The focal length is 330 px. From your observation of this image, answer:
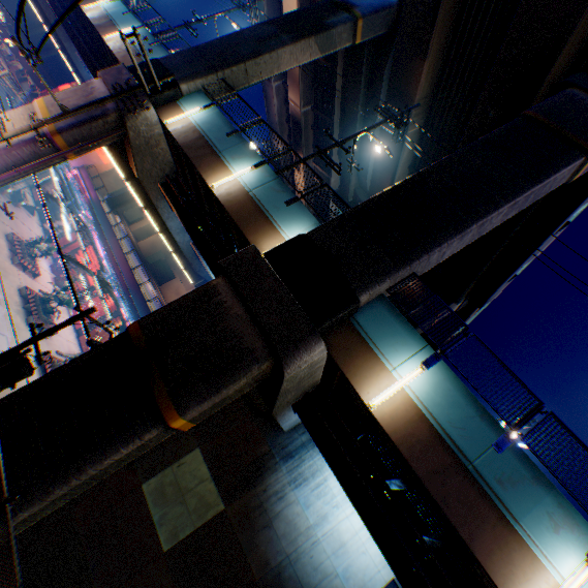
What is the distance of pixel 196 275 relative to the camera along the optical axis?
2840 centimetres

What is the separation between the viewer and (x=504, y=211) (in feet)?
37.0

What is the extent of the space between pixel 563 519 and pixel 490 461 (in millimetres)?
1736

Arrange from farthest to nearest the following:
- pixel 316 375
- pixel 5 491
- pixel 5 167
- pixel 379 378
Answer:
pixel 5 167
pixel 316 375
pixel 379 378
pixel 5 491

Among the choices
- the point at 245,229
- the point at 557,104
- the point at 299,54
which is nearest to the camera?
the point at 245,229

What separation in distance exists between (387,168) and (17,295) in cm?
3176

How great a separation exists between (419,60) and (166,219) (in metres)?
17.8

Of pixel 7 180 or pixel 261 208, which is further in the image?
pixel 7 180

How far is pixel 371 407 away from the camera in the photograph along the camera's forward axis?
885 cm

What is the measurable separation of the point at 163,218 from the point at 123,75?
7.41 m

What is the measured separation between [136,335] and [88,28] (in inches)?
1115

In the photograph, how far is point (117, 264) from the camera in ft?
122

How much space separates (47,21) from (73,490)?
155 feet

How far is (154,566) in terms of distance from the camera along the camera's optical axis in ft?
48.8

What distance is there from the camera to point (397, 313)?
1012 cm

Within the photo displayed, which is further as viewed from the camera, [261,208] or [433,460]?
[261,208]

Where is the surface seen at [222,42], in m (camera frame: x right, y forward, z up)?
(-3.78, 17.28, 13.43)

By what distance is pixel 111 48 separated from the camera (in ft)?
62.5

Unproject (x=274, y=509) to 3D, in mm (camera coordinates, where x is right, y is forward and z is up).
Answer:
(-875, 15530, -9877)

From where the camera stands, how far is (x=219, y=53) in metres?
16.8

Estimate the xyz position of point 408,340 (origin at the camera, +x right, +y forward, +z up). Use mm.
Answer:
(3380, 9694, -1351)

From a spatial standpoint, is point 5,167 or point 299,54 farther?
point 299,54

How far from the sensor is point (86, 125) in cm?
1478
